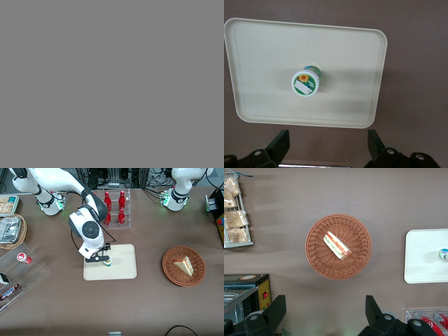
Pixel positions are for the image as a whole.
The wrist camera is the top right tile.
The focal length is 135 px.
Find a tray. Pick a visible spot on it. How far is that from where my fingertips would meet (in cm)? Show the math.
Where the fingertips would meet: pixel (329, 130), depth ≈ 15.5 cm
Tray: pixel (266, 46), depth ≈ 32.8 cm
Ahead = object depth - fingertip depth = 32.8 - 15.5 = 17.3 cm
Right of the fingertips ≈ -16.5 cm
Down from the fingertips ≈ -14.7 cm
Total distance = sqrt(ahead^2 + right^2 + down^2) = sqrt(17.3^2 + (-16.5)^2 + (-14.7)^2) = 28.1 cm
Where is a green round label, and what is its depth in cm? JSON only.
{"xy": [305, 83], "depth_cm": 27.0}
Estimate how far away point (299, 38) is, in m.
0.325
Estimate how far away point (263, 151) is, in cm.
9.8
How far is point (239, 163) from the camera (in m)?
0.094
